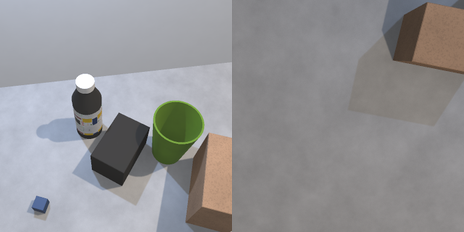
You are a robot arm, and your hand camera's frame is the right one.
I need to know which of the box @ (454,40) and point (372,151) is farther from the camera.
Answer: point (372,151)
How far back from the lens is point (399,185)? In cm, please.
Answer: 48.3 centimetres
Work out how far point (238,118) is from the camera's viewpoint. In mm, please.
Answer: 435 millimetres
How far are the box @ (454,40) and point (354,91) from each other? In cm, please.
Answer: 16.4 centimetres
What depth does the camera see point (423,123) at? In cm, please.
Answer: 46.1 centimetres
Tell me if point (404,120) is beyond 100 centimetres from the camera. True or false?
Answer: false
